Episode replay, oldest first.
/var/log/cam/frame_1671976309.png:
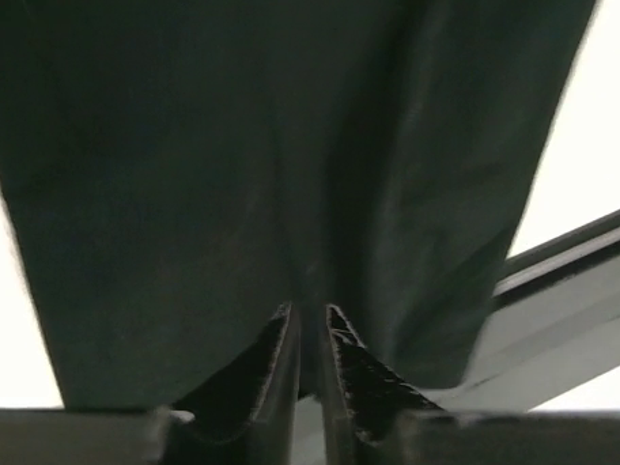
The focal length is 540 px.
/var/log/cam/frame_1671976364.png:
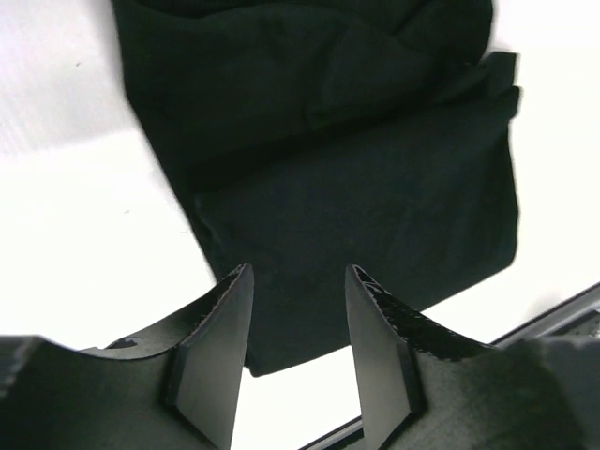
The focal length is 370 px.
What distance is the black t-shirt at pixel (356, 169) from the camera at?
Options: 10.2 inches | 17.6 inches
10.2 inches

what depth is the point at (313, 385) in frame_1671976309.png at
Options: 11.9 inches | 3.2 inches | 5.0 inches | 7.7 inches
11.9 inches

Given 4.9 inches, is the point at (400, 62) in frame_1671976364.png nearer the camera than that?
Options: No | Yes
No

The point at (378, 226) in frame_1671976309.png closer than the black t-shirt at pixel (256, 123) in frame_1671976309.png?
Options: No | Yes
No

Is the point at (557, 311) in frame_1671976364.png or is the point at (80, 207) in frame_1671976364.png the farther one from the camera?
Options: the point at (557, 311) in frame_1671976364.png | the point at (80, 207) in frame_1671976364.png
the point at (557, 311) in frame_1671976364.png

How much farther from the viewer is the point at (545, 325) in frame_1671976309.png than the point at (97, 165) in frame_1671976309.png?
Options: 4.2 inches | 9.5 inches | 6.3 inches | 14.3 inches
6.3 inches

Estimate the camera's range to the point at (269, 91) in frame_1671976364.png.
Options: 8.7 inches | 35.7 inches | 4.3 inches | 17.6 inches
8.7 inches

